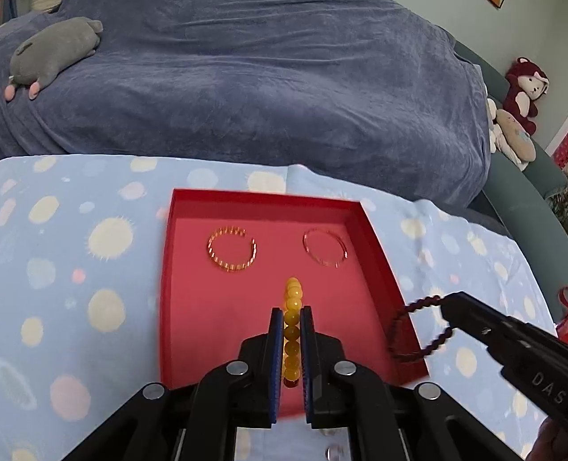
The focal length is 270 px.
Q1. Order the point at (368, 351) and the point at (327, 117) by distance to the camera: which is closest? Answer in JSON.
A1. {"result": "point at (368, 351)"}

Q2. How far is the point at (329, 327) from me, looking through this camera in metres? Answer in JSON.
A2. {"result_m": 0.282}

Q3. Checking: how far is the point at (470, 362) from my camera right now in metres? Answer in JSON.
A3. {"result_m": 0.287}

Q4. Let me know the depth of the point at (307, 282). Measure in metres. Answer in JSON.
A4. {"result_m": 0.314}

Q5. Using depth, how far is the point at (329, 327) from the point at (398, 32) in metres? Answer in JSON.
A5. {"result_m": 1.421}

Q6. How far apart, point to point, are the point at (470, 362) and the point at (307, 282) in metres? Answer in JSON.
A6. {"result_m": 0.269}

